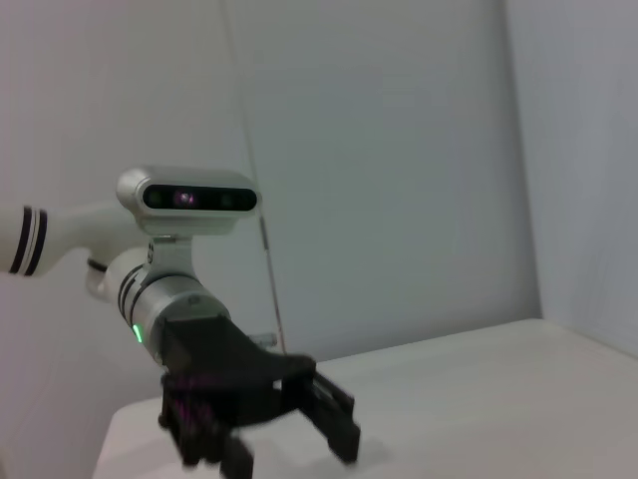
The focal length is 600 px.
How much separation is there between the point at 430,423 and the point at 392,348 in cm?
24.8

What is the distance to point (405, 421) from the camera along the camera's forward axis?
66.9 centimetres

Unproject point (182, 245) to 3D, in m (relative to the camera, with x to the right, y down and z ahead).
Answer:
(-0.114, 0.004, 0.482)

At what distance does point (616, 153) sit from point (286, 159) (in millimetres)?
407

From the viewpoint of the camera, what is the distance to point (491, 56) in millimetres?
877

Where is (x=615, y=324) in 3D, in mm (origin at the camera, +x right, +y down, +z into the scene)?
(368, 106, 773)

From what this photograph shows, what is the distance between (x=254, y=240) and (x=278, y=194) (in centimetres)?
7.3

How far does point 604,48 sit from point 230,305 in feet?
1.855

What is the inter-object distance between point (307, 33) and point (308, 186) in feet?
0.661

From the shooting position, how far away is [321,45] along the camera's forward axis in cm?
81.1

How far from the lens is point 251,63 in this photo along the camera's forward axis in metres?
0.790

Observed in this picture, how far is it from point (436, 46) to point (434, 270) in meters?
0.322

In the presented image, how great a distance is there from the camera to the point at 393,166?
862 mm

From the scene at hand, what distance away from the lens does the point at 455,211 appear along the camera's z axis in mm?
896

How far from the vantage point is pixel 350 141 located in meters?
0.839

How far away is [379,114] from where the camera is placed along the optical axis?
845mm

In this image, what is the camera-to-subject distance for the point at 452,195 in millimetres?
891

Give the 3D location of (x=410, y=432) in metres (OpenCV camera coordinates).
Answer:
(0.090, 0.203, 0.643)
